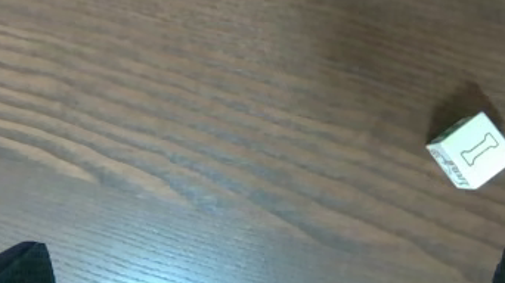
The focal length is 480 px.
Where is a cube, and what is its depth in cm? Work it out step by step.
Location: (473, 151)
Opposite edges: (453, 127), (490, 176)
Span in pixels = sqrt((490 - 453)^2 + (176 - 127)^2) = 61 px
Real span ≈ 3.2 cm
Depth = focal length * real span / span in pixels = 480 * 3.2 / 61 = 25.2 cm
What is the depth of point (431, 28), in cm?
29.5
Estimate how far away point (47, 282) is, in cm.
9.7
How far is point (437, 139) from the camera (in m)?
0.274
